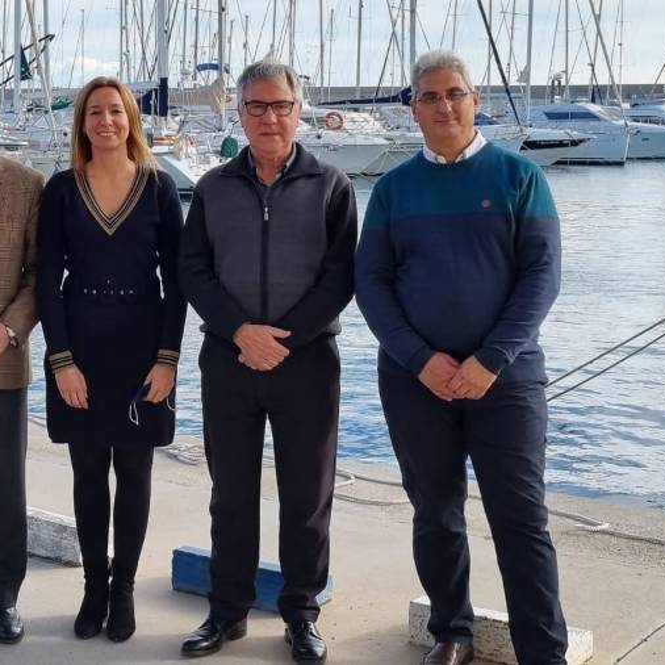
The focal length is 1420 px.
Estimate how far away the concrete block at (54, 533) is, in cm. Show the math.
Endpoints: (28, 508), (80, 565)
True span ~ 27.3 cm
Span in pixels = sqrt((80 - 28)**2 + (565 - 508)**2) = 77 px
Distance = focal length * true span / span in pixels = 1420 * 27.3 / 77 = 503.5 cm
